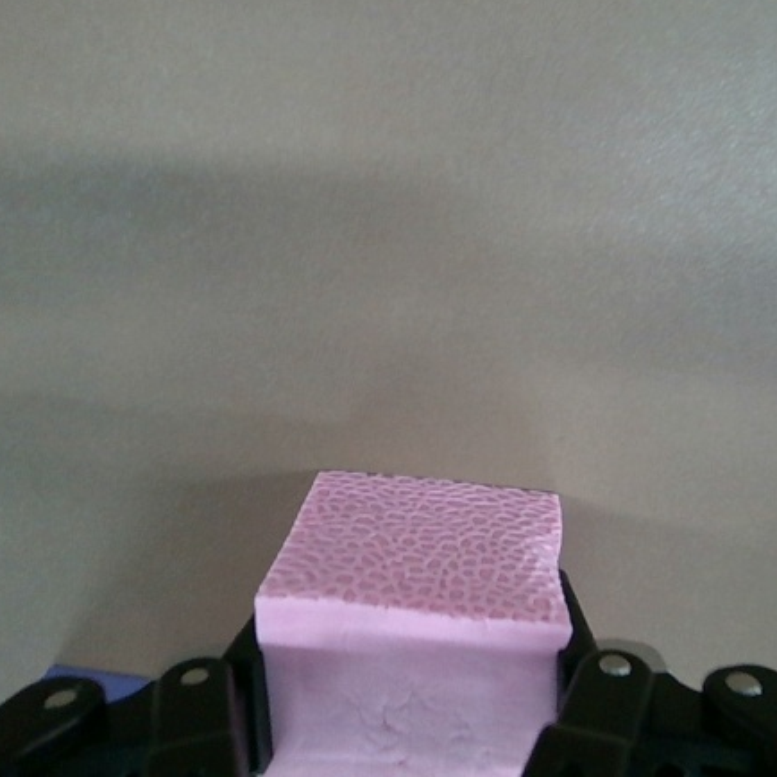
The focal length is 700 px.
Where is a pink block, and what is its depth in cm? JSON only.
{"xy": [414, 625], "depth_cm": 12.6}
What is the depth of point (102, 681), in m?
0.19
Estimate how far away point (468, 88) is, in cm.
15.4
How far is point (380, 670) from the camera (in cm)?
12.8
